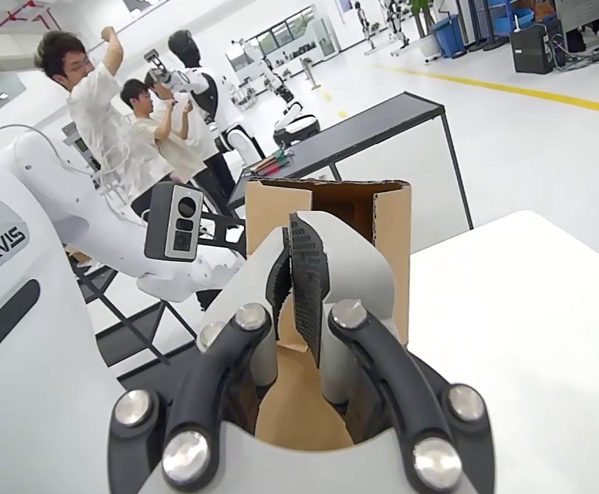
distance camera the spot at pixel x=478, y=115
The spot at pixel x=478, y=115 sits about 296.8 centimetres away.
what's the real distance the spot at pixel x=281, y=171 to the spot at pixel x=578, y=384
95.1 centimetres
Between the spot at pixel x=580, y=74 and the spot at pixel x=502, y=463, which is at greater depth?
The spot at pixel x=580, y=74, it's more distant.
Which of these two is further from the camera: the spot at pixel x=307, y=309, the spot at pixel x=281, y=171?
The spot at pixel x=281, y=171 is the more distant one.
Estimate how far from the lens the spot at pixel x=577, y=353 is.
I'd estimate 47.7 centimetres.
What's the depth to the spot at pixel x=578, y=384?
Approximately 44.3 centimetres.
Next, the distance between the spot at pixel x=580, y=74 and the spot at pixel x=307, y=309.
392.4 centimetres or so.
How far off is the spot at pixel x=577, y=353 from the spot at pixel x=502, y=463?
roughly 20.9 centimetres
